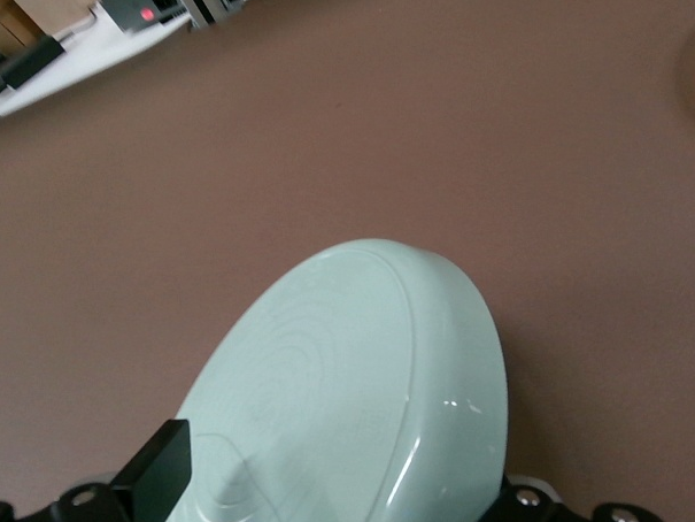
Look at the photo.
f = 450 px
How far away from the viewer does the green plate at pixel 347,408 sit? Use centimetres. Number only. 12.9
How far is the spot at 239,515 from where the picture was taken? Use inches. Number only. 5.3
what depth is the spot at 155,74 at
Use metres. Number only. 0.544
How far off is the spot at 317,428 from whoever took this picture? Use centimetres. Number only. 13.3
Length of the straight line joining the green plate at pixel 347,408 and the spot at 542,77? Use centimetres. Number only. 26.9
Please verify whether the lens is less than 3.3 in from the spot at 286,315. Nope.
